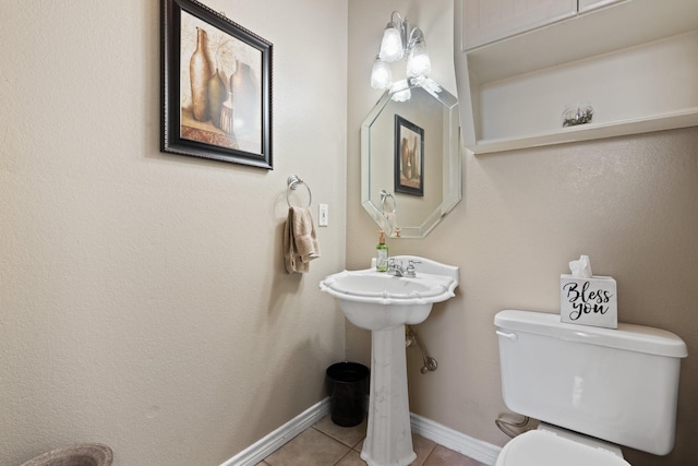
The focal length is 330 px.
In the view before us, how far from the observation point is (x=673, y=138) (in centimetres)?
110

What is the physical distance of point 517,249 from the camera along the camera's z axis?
4.59ft

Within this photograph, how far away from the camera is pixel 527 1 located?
112 cm

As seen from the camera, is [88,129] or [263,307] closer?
[88,129]

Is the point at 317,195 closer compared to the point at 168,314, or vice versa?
the point at 168,314

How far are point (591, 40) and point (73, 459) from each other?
212 cm

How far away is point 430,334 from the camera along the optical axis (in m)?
1.65

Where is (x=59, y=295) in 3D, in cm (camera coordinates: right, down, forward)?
(-85, 18, 96)

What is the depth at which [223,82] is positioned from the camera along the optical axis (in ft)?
4.27

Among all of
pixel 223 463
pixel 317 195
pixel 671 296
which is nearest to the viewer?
pixel 671 296

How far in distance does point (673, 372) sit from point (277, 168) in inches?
63.7

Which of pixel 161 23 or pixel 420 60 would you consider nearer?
pixel 161 23

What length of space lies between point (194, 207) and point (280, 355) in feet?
2.65

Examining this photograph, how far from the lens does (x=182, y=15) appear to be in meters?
1.18

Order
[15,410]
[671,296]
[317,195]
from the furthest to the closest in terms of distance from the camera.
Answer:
[317,195], [671,296], [15,410]

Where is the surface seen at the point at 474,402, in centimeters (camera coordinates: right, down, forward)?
(59, 79, 152)

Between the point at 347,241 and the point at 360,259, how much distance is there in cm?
14

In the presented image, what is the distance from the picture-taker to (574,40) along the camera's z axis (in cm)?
116

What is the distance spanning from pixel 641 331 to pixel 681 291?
0.20m

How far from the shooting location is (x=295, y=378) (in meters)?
1.67

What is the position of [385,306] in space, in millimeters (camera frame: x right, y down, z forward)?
(140, 280, 1254)

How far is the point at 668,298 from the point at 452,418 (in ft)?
3.34

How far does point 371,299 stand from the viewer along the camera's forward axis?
4.10 ft
